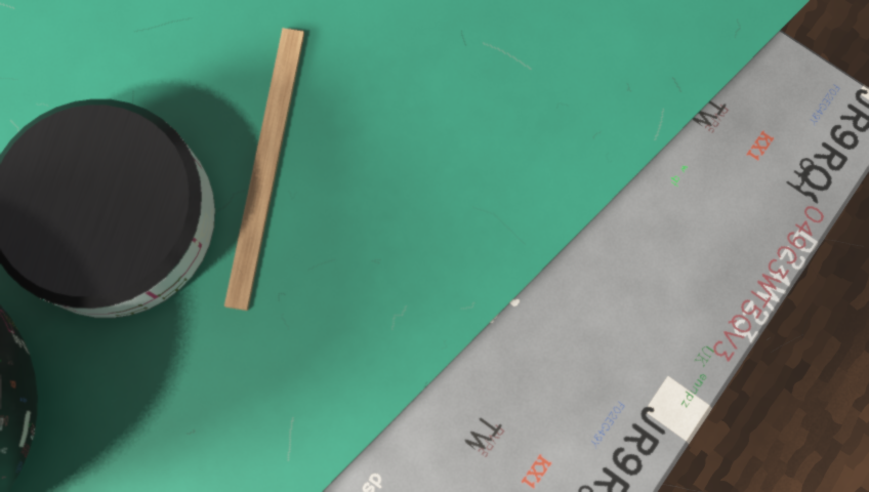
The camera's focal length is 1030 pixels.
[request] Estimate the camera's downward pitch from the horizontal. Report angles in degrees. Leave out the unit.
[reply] 78
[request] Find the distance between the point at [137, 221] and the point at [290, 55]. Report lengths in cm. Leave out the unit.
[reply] 10.2
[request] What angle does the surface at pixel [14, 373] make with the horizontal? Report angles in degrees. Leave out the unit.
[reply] 87
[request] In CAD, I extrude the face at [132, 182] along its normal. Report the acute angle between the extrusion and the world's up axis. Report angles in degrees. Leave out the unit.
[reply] 0
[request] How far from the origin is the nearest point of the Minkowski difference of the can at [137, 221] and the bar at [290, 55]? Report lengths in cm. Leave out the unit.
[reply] 1.1
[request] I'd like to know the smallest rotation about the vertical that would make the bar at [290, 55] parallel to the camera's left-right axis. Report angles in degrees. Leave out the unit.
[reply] 81
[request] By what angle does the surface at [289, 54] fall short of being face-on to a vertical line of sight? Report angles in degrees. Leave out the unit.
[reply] 0
